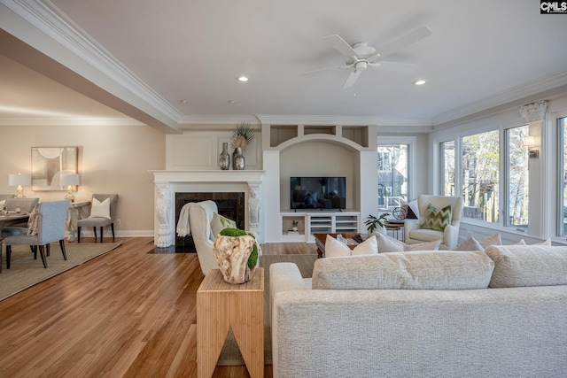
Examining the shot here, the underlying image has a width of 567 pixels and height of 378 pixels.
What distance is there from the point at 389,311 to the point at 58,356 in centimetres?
226

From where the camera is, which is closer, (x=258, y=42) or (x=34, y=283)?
(x=258, y=42)

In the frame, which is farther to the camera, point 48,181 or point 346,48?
point 48,181

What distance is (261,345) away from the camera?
5.22 feet

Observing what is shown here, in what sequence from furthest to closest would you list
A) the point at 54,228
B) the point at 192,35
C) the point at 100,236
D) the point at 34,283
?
the point at 100,236 > the point at 54,228 > the point at 34,283 > the point at 192,35

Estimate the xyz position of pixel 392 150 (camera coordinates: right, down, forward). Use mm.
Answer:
(2459, -856, 6281)

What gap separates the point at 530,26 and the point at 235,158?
436cm

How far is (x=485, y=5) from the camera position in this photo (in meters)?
2.04

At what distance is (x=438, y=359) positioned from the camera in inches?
50.0

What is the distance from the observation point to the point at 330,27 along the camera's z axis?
2309mm

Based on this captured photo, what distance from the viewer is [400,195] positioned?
6289mm

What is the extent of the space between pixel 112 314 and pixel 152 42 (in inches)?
99.1

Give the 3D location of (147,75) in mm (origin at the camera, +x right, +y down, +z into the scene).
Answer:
(-1631, -1360, 3352)

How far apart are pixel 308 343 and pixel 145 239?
5.34m

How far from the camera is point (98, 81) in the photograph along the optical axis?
2.84m

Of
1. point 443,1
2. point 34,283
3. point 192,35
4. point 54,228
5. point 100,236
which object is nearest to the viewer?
point 443,1

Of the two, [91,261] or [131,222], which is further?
[131,222]

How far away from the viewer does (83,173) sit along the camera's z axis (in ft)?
19.3

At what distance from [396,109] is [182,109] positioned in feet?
12.4

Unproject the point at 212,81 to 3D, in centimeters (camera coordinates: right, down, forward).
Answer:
(-91, -136, 355)

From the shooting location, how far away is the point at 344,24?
2.28 m

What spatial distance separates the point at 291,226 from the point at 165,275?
9.38 ft

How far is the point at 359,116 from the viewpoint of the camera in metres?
5.50
